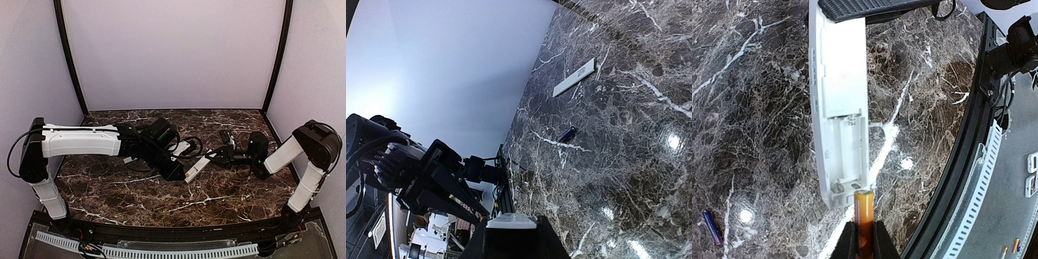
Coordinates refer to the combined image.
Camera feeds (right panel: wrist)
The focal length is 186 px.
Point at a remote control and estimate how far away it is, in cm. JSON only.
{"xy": [841, 86], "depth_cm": 9.5}
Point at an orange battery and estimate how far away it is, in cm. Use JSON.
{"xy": [865, 207], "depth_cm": 8.7}
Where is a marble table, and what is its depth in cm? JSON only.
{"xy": [756, 108], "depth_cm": 19.0}
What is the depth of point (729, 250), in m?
0.155
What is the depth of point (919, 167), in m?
0.244
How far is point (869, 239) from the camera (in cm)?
8.3
